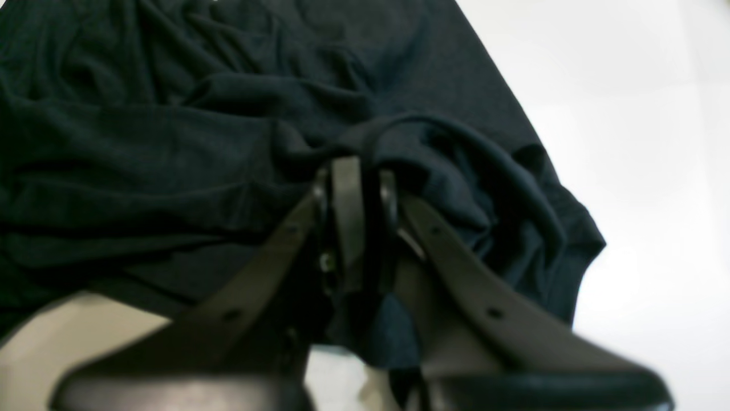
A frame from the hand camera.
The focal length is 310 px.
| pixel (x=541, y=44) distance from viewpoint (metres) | 0.237 |
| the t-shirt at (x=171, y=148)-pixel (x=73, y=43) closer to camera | t-shirt at (x=171, y=148) |
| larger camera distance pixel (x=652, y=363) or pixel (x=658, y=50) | pixel (x=658, y=50) |
